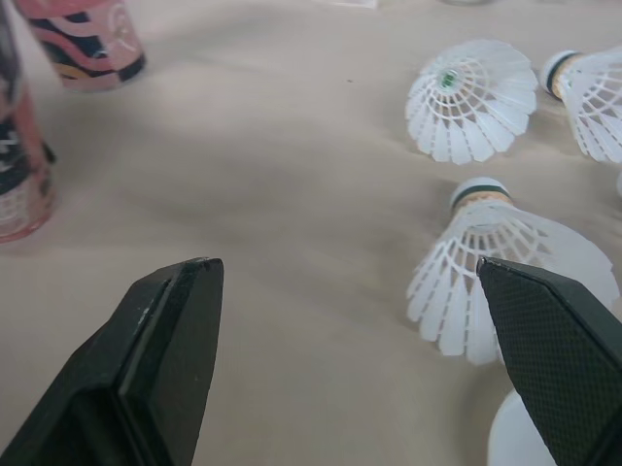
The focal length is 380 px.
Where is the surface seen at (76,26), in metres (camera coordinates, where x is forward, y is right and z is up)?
(0.255, -0.160, 0.140)

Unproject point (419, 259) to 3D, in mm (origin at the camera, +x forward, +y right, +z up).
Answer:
(157, 44, -11)

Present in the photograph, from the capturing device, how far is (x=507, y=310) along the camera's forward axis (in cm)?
8.7

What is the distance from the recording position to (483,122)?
210mm

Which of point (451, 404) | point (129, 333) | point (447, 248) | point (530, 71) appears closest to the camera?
point (129, 333)

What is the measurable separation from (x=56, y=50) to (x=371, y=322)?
279 mm

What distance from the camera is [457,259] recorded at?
15.4 centimetres

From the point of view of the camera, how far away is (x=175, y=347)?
0.211 ft

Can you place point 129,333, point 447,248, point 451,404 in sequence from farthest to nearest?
point 447,248, point 451,404, point 129,333

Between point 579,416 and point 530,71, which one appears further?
point 530,71

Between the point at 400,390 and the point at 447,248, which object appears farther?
the point at 447,248

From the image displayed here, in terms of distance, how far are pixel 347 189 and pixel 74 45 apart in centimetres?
22.4

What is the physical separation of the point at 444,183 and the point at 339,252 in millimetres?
68

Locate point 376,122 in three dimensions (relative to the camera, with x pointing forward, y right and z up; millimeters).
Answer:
(219, 37, 64)

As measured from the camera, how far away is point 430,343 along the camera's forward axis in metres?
0.13

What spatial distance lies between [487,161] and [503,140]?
0.02 metres

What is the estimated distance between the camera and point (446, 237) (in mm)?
159

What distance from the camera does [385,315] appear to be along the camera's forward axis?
0.14m

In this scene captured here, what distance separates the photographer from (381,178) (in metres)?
0.19

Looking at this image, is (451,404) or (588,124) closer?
(451,404)

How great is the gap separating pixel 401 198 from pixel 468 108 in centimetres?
8.0

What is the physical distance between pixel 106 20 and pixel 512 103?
0.892 ft

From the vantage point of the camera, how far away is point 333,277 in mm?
153
